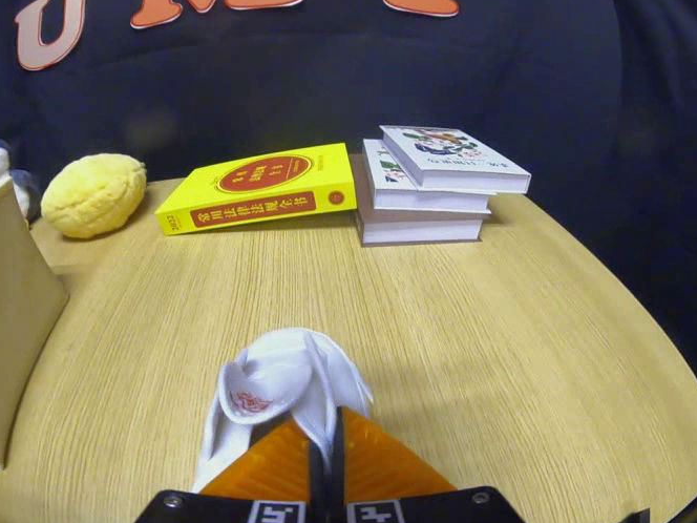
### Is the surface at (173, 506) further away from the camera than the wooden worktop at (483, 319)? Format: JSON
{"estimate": false}

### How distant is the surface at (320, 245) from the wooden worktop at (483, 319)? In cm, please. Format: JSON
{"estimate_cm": 21.4}

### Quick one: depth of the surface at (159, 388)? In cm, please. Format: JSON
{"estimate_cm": 22.2}

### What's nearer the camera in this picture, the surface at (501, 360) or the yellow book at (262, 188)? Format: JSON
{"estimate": "surface at (501, 360)"}

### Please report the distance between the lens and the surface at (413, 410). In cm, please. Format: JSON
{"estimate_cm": 21.7}

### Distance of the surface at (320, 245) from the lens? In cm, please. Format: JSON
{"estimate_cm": 41.6}

